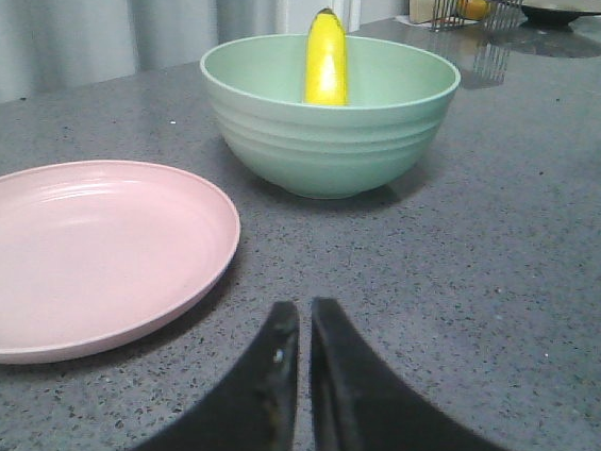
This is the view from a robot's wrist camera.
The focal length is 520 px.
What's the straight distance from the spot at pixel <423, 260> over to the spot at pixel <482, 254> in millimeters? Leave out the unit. 43
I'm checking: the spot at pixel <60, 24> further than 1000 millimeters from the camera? no
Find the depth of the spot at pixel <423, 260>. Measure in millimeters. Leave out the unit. 355
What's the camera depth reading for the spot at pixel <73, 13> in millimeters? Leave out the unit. 624
